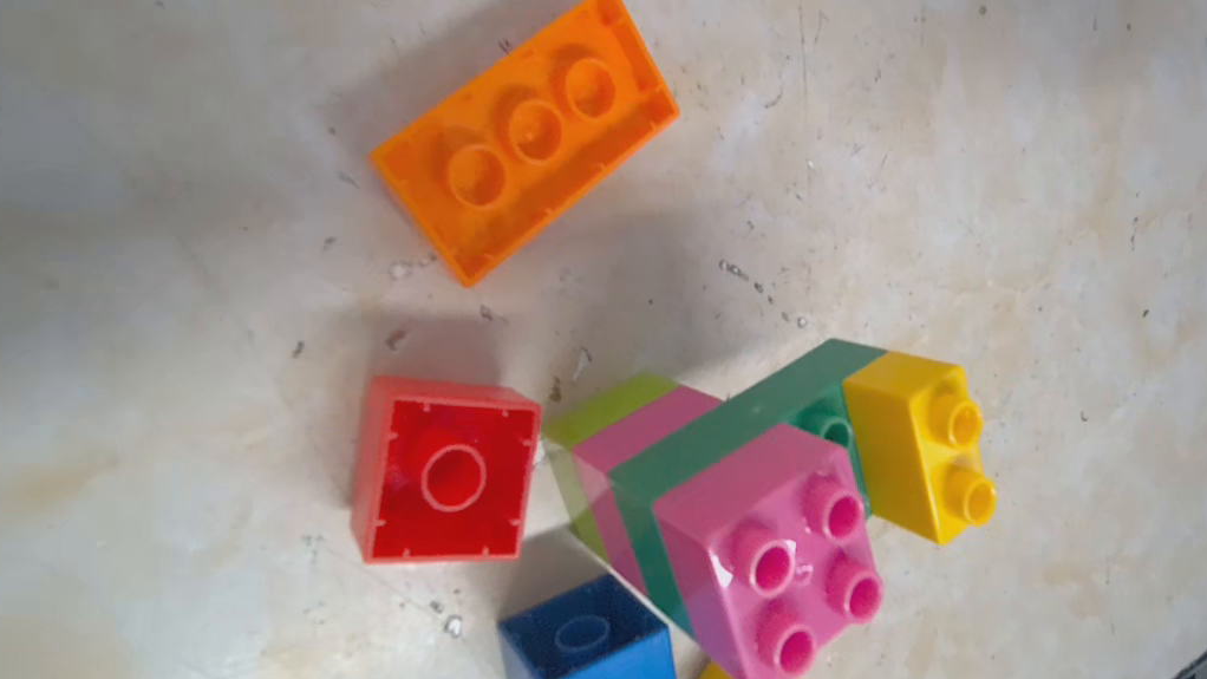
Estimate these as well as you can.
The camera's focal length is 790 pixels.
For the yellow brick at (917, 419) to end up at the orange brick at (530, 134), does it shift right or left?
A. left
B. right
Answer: A.
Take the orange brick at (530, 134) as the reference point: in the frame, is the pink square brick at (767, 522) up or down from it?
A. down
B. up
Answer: A.
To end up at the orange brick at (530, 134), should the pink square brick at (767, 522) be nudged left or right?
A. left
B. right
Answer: A.
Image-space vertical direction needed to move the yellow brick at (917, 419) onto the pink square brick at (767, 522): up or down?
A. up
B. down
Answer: B.
